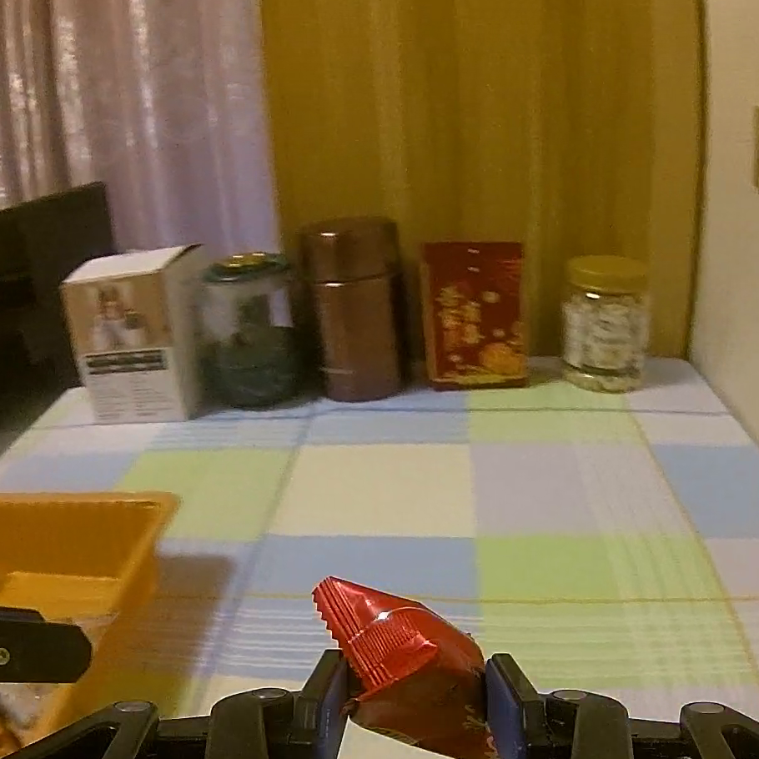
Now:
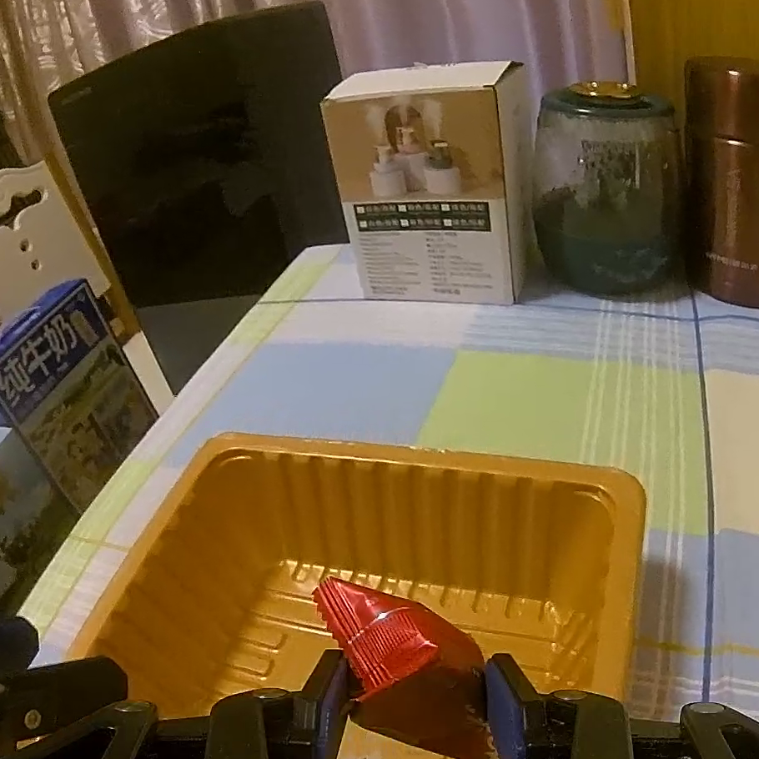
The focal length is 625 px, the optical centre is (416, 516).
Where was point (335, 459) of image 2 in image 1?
[32, 502]
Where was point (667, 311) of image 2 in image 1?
[292, 413]
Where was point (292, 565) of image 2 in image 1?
[18, 574]
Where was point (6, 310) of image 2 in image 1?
out of view
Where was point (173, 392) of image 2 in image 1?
out of view
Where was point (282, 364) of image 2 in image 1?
[35, 468]
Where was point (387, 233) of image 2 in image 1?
[105, 375]
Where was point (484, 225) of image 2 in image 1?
[163, 365]
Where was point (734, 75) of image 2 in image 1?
[328, 235]
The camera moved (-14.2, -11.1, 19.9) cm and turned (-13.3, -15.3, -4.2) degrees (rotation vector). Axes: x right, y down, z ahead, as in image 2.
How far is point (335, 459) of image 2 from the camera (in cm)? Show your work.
Same point in image 1: (32, 502)
Lens distortion: too large to triangulate
Depth: about 28.1 cm
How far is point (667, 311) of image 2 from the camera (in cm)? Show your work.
Same point in image 1: (292, 413)
Lens distortion: too large to triangulate
Depth: about 44.4 cm
